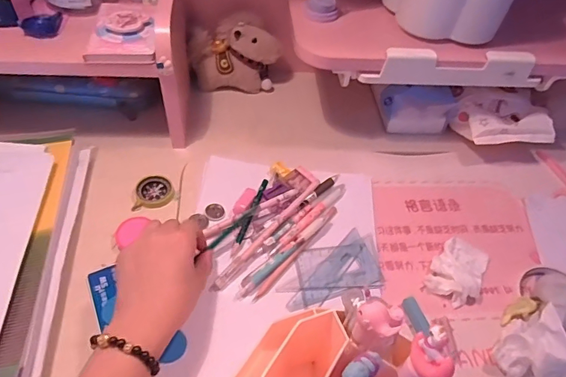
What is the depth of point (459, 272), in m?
0.461
